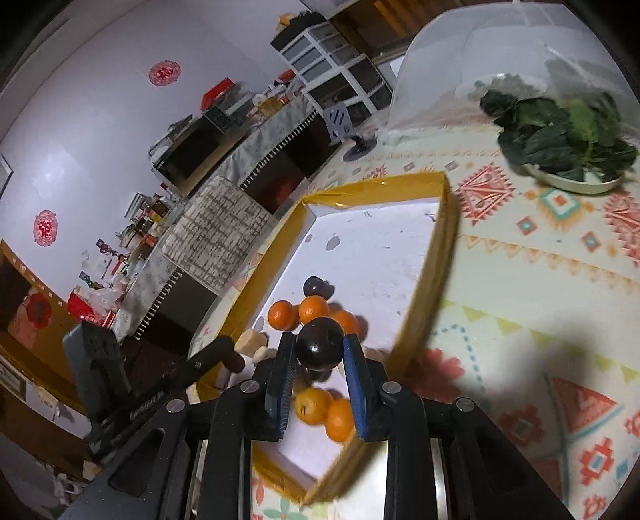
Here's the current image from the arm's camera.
Prompt: Camera-to-point (386, 272) range?
(A) 1.09 m (B) 0.51 m (C) 0.24 m (D) 0.11 m
Response: C

Prompt: Which is closer to where the photo was taken from, point (276, 408) or point (226, 378)?
(A) point (226, 378) (B) point (276, 408)
Response: B

Prompt: What distance separates point (314, 136) from the camera?
(A) 1.44 m (B) 0.68 m (C) 0.32 m
Response: A

Prompt: Tell me the distance from the viewpoint to point (263, 197).
(A) 1.48 m (B) 0.69 m
Response: A

Prompt: what depth is point (422, 236) at
(A) 0.23 m (B) 0.42 m (C) 0.74 m
Response: A

Prompt: Estimate how far from the lens point (490, 404) is.
(A) 0.20 m (B) 0.35 m (C) 0.12 m
Response: C

